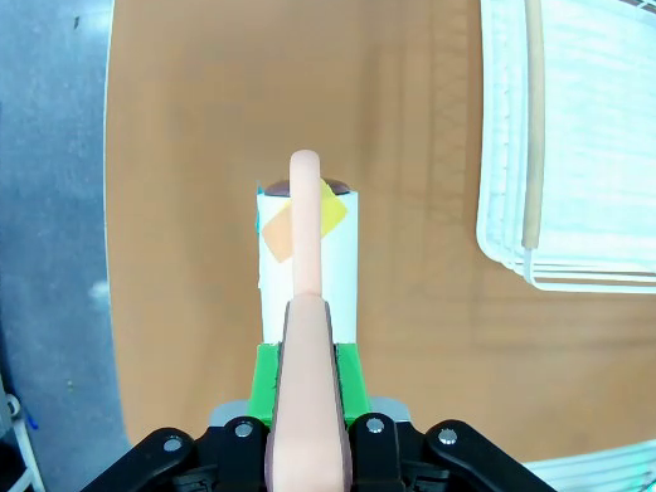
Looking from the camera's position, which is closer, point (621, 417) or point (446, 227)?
point (446, 227)

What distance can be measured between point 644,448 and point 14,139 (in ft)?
6.059

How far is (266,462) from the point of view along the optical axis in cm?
9.8

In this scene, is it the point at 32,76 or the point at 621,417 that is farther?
the point at 32,76

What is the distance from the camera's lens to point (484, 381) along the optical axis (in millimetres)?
489

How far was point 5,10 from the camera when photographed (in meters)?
1.148

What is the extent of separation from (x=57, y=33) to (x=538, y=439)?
1.611 m

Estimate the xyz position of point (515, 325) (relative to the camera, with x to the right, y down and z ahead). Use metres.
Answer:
(0.211, 0.088, 0.480)

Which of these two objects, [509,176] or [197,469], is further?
[509,176]

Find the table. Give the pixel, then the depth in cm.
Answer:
[193,130], 43.9 cm

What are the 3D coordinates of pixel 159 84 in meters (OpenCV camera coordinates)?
(-0.173, -0.167, 0.430)

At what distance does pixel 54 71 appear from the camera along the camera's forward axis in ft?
3.920

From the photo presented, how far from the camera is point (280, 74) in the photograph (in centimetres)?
43.3

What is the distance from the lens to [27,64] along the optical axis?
1186 millimetres

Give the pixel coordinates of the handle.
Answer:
[307,357]

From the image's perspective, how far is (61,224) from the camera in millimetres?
1273

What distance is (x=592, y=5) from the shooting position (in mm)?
423

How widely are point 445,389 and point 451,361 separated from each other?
0.034 meters

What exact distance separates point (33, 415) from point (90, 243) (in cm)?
74.6
